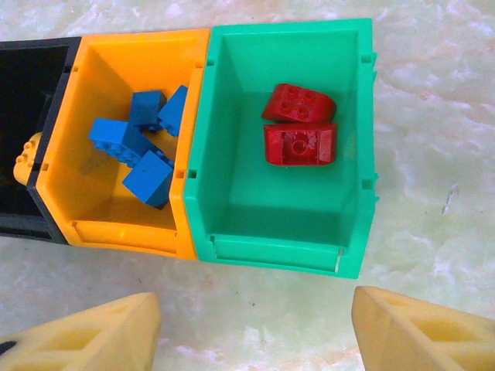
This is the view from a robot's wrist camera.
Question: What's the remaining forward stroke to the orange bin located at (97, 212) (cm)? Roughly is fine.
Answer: roughly 17 cm

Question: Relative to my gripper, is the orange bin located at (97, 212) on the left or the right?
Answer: left

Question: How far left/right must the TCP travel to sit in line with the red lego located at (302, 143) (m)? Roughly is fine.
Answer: right 0.04 m

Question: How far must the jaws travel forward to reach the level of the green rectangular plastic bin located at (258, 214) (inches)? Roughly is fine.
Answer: roughly 6 in

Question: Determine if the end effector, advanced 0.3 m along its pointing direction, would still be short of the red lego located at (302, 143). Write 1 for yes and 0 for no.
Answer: 0

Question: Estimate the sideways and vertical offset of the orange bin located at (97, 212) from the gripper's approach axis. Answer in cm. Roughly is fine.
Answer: left 14 cm, down 7 cm

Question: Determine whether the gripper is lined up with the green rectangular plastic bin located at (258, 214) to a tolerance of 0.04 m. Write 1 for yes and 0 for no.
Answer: 0

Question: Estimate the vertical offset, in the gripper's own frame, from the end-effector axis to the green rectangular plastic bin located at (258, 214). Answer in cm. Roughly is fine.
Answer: down 6 cm

